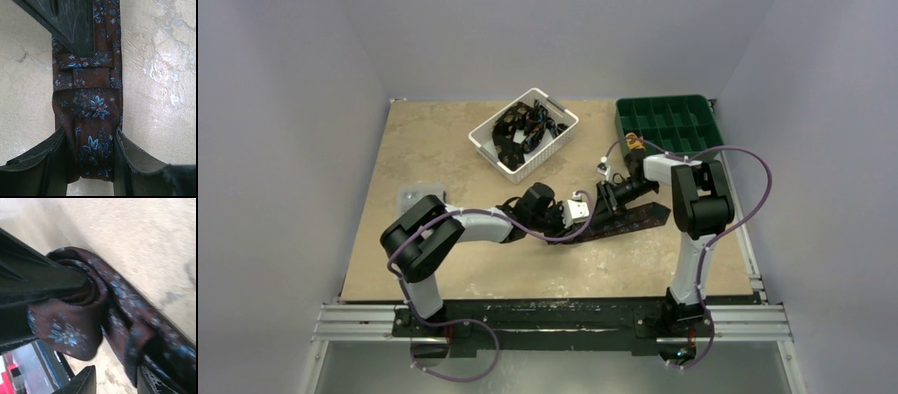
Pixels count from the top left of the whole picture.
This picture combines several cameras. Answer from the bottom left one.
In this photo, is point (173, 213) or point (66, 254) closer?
point (173, 213)

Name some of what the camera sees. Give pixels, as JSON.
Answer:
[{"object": "tie", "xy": [161, 338]}]

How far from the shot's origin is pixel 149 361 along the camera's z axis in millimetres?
156

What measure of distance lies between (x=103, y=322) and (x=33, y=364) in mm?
433

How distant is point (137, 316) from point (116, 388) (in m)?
0.107

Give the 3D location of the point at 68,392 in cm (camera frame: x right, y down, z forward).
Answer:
(-1.0, 3.5, 9.7)

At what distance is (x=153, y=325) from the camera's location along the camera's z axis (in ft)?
0.479

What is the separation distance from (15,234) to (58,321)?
24.0cm

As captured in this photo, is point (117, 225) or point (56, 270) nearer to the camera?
point (117, 225)

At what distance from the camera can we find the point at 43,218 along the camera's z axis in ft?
0.838

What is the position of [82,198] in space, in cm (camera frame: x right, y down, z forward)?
(-0.9, -6.4, 17.8)

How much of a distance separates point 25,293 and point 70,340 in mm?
43

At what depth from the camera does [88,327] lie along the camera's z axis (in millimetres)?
165

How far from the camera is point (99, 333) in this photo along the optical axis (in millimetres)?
172

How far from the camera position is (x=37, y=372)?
0.569 meters

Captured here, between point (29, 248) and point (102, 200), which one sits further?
point (29, 248)

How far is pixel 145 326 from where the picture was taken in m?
0.150

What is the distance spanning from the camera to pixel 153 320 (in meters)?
0.145
